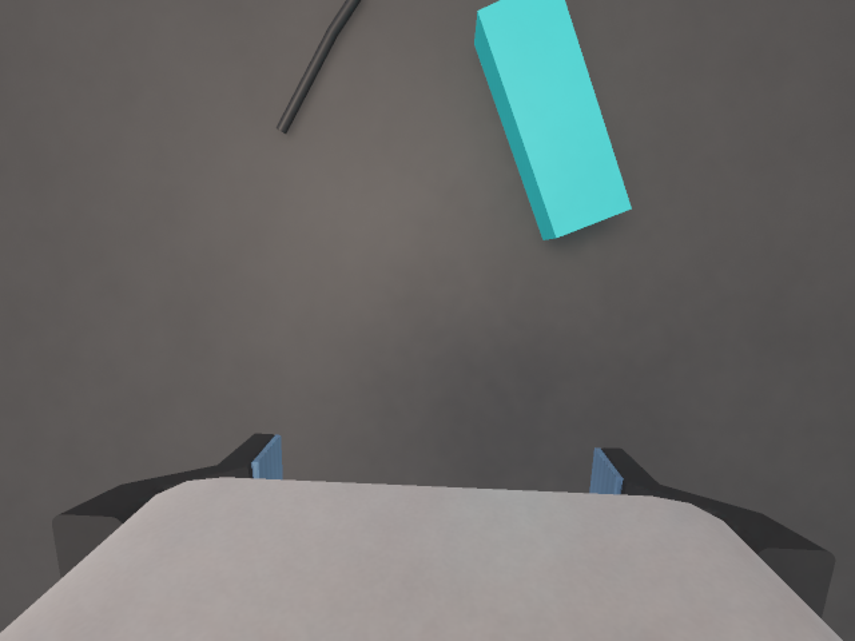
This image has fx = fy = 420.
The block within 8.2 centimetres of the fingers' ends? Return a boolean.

false

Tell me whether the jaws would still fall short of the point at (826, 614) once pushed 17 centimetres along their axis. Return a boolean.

false

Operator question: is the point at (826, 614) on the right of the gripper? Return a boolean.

true

